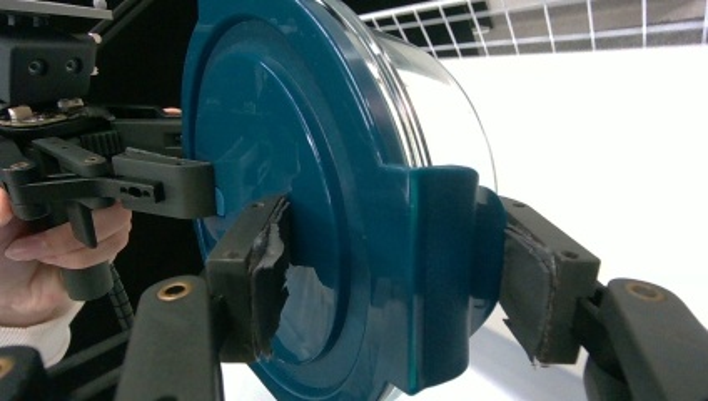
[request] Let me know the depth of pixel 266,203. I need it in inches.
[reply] 3.6 inches.
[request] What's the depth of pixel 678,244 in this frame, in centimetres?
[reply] 30.3 centimetres.
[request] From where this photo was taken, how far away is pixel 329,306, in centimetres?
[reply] 9.2 centimetres.
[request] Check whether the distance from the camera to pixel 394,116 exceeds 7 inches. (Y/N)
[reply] N.
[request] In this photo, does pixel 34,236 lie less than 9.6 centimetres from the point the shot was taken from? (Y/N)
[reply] N.
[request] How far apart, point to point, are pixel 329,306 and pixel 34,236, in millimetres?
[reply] 185 millimetres.
